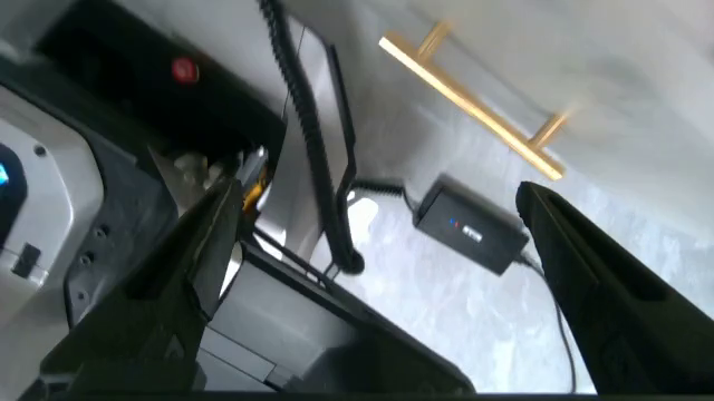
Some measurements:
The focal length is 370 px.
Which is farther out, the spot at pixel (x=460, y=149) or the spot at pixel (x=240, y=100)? spot at pixel (x=460, y=149)
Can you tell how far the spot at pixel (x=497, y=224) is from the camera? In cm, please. 72.3
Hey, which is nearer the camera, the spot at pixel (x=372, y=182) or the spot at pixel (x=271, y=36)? spot at pixel (x=271, y=36)
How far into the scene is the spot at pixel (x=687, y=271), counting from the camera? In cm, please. 77.7
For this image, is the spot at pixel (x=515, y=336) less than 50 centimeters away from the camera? No
